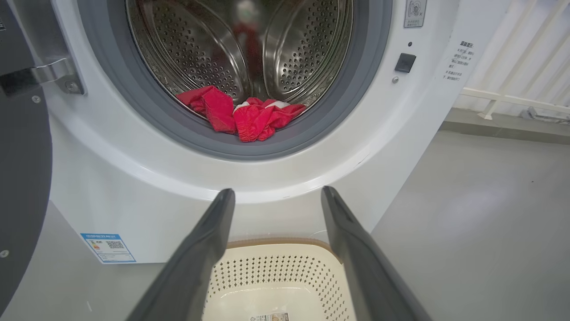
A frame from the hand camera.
Which object has the greater depth, pixel x=325, y=123 or pixel x=519, y=147?

pixel x=519, y=147

Along the viewing direction, how far away is pixel x=381, y=168, in cm?

35.3

Give me the depth of pixel x=215, y=62. Give it in cm.

54.1

What's the z-distance of pixel x=424, y=200 from the camera, in cm?

84.1

How far into the scene is pixel x=482, y=152, counting from the camera, in cm?

116.0

Under 15 centimeters from the camera, pixel x=263, y=118?

nope

